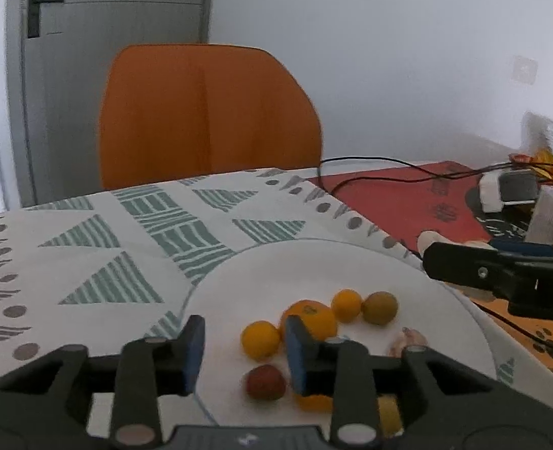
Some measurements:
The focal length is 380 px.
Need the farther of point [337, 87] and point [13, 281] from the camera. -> Point [337, 87]
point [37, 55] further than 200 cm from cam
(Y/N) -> N
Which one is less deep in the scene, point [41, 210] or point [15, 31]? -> Point [41, 210]
